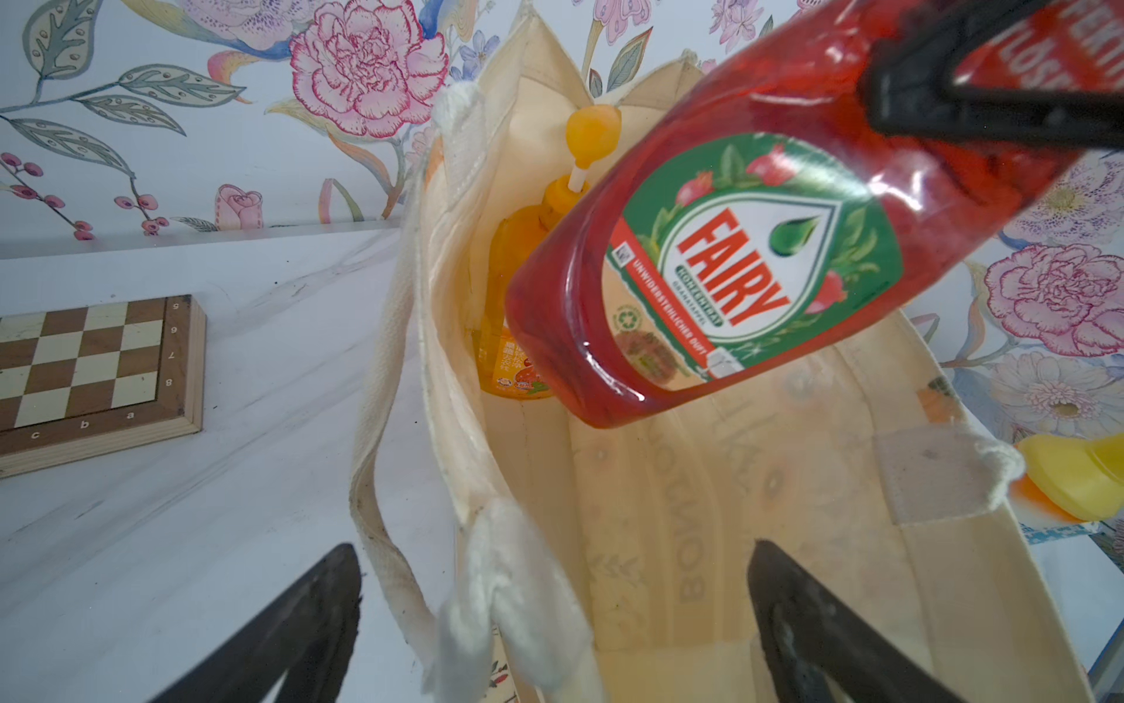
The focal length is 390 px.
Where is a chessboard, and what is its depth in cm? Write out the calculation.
Location: (99, 367)
Edges: (91, 306), (109, 451)
Apparent size = √((109 − 91)² + (451 − 306)²) = 146 px
Physical size ≈ 12.4 cm
Depth = focal length × physical size ÷ apparent size = 390 × 12.4 ÷ 146 = 33.1 cm
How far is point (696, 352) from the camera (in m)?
0.137
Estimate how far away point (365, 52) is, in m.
0.399
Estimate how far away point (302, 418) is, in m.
0.359
